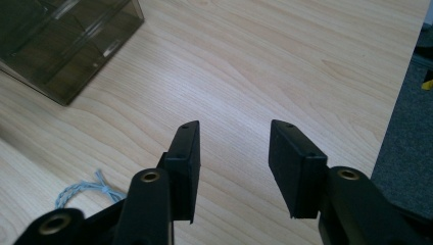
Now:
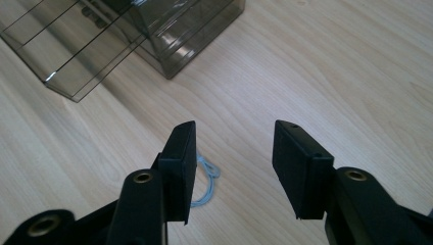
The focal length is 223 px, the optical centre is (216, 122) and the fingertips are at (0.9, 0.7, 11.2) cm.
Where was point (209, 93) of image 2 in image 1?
[114, 112]
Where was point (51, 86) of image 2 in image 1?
out of view
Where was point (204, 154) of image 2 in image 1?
[113, 181]
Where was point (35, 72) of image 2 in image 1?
out of view
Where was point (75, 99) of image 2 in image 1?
out of view
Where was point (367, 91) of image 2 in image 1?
[282, 76]
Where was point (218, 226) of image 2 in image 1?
out of view
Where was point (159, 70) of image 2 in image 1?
[51, 98]
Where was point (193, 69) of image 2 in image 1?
[94, 90]
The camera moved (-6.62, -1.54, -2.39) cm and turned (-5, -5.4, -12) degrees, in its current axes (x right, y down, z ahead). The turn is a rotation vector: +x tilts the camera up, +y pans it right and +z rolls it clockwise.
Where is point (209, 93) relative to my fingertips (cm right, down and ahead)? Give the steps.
Same point in image 1: (114, 112)
Lens distortion: small
With the camera's turn undone = (114, 112) rotated by (5, 5.4, 12) degrees = (143, 75)
Disparity in x = 143 − 209 = -66 px
Pixels from centre = 143 − 216 = -73 px
Depth = (focal length × move right − pixels from centre × move ahead) / disparity = (223 × (-6.62) − (-73) × (-2.39)) / (-66) = (-1476.26 − 174.47) / (-66) = -1650.73 / (-66) = 25.0 cm
Right of the camera = (x − centre x) × depth / focal length = (209 − 216) × 25.0 / 223 = -0.8 cm
Down from the camera = (y − centre y) × depth / focal length = (93 − 122) × 25.0 / 223 = -3.3 cm
From the fingertips = (right, down, depth) − fingertips = (-0.8, -3.3, 25.0) − (0.9, 0.7, 11.2) = (-1.7, -4.0, 13.8) cm
Between the fingers? no
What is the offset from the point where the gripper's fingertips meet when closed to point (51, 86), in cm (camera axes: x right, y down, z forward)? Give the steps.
Same point in image 1: out of view, so can't triangulate
Depth ≈ 15.1 cm
Right of the camera = (x − centre x) × depth / focal length = (51 − 216) × 15.1 / 223 = -11.2 cm
Down from the camera = (y − centre y) × depth / focal length = (86 − 122) × 15.1 / 223 = -2.4 cm
From the fingertips = (right, down, depth) − fingertips = (-11.2, -2.4, 15.1) − (0.9, 0.7, 11.2) = (-12.1, -3.1, 3.9) cm
Between the fingers? no
